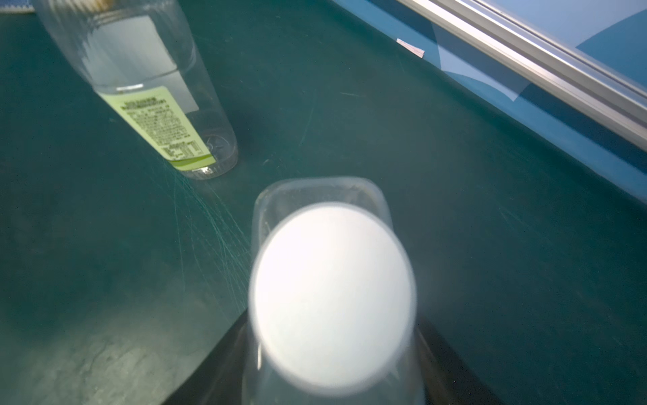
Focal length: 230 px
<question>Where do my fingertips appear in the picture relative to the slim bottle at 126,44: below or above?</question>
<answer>below</answer>
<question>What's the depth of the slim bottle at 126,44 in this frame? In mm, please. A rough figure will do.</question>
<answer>113</answer>
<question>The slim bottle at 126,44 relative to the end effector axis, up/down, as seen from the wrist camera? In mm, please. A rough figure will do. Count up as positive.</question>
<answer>98</answer>
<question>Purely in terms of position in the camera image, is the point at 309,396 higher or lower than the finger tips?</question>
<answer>lower</answer>
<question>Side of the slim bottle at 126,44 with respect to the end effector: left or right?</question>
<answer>left</answer>
